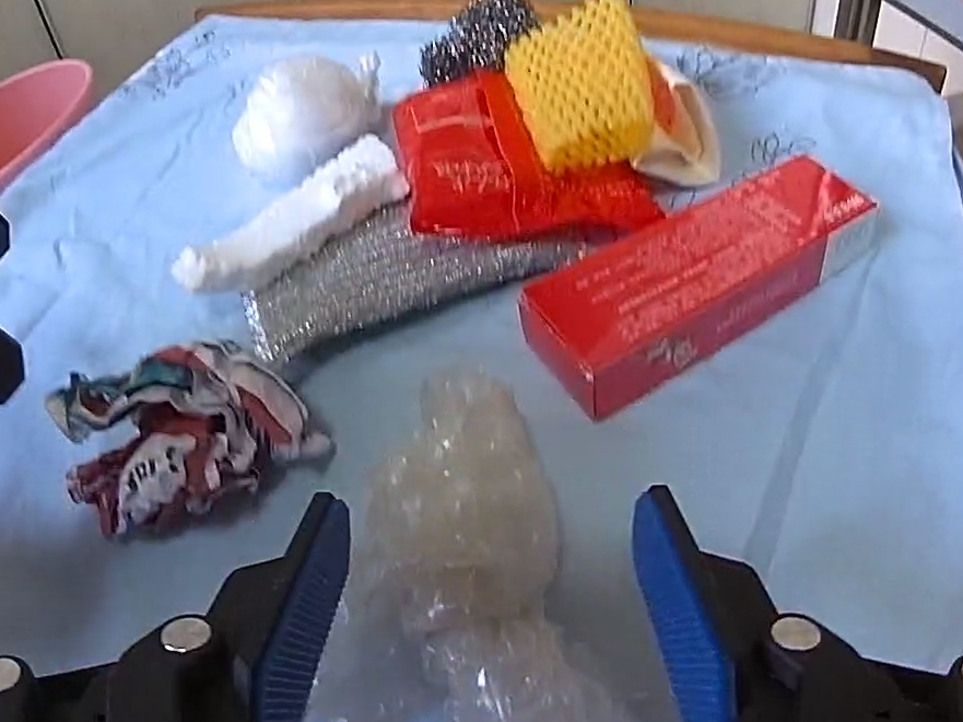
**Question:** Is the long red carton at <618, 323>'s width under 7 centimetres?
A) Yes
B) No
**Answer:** A)

